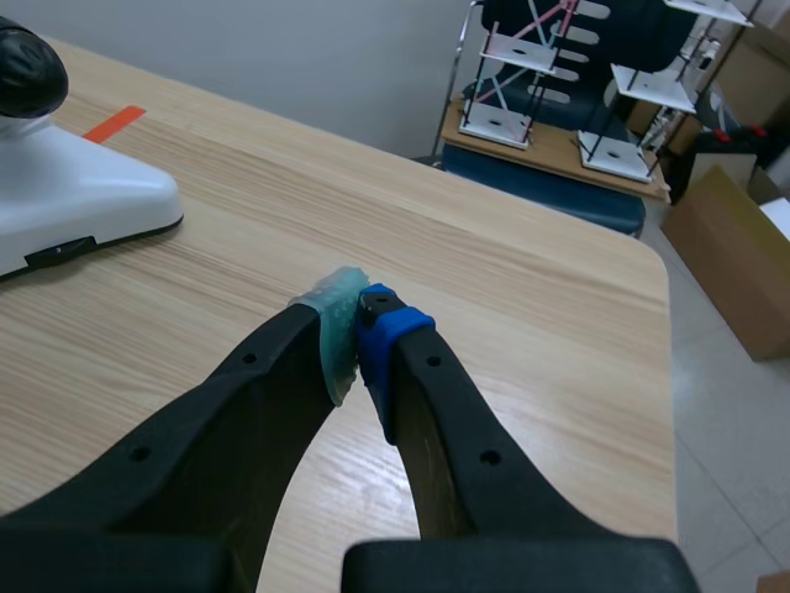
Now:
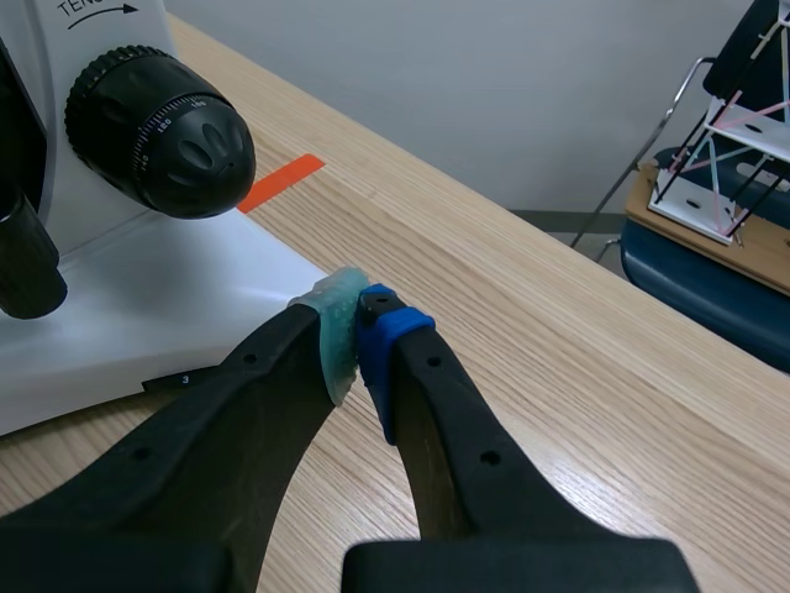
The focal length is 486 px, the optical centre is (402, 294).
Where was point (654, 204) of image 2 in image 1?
[463, 127]
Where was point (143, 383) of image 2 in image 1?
[26, 257]
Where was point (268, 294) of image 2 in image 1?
[107, 180]
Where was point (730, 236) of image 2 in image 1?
[525, 142]
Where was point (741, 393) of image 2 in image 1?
[470, 205]
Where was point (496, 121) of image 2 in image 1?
[326, 85]
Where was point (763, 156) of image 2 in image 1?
[536, 74]
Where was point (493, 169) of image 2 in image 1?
[335, 130]
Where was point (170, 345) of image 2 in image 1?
[39, 220]
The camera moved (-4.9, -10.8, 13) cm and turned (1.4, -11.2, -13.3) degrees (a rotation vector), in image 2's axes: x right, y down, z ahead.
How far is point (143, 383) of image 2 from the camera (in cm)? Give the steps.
In image 1: (26, 257)
Lens distortion: small
Without the rotation = (26, 257) rotated by (-1.4, 11.2, 13.3) degrees = (174, 207)
Parallax in y = 207 - 383 = -176 px
Pixels from centre = 207 - 294 = -87 px
Depth = (focal length × move down - pixels from centre × move ahead) / parallax = (486 × (-10.8) - (-87) × 13) / (-176) = (-5248.8 - (-1131)) / (-176) = -4117.8 / (-176) = 23.4 cm
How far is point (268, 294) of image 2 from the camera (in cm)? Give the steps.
In image 1: (107, 180)
Lens distortion: small
Without the rotation = (107, 180) rotated by (-1.4, 11.2, 13.3) degrees = (254, 153)
Parallax in y = 153 - 294 = -141 px
Pixels from centre = 153 - 294 = -141 px
Depth = (focal length × move down - pixels from centre × move ahead) / parallax = (486 × (-10.8) - (-141) × 13) / (-141) = (-5248.8 - (-1833)) / (-141) = -3415.8 / (-141) = 24.2 cm
